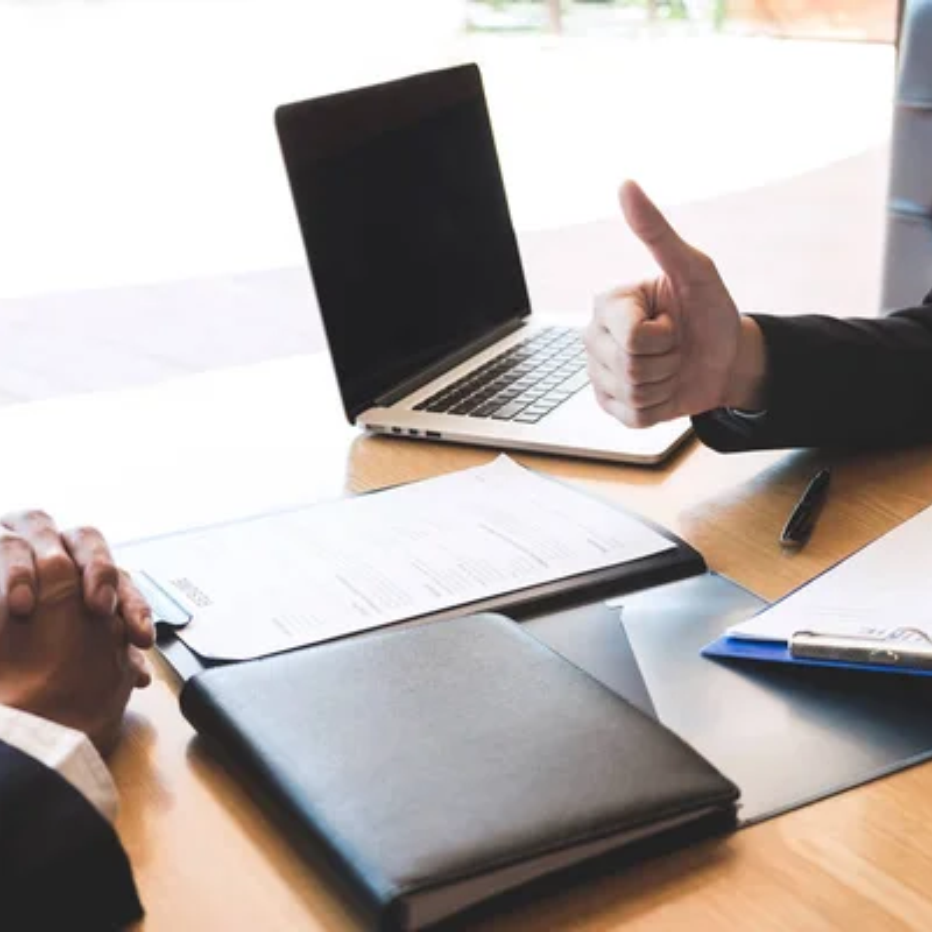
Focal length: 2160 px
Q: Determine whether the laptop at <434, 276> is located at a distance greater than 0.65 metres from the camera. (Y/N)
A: Y
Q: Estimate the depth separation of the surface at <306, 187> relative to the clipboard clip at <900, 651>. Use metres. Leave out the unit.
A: 0.36
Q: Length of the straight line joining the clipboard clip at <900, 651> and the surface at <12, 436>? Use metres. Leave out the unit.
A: 0.70
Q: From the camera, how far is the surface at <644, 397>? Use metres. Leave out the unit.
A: 1.34
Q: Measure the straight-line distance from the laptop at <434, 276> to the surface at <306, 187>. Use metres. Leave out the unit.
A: 0.15
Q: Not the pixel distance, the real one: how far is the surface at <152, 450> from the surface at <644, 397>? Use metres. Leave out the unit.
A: 0.35
